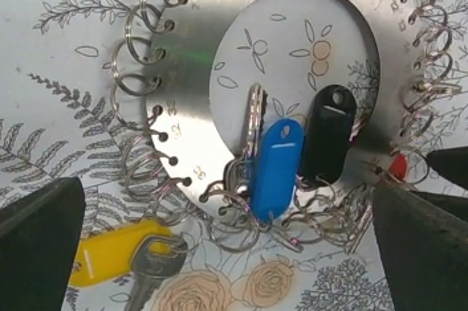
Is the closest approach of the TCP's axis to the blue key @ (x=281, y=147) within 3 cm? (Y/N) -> N
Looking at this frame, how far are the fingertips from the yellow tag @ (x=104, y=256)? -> 8.9 cm
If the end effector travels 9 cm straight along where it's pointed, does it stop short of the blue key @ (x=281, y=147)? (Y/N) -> N
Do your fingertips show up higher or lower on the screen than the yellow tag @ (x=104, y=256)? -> higher
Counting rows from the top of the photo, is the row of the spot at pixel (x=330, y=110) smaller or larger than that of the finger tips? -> smaller
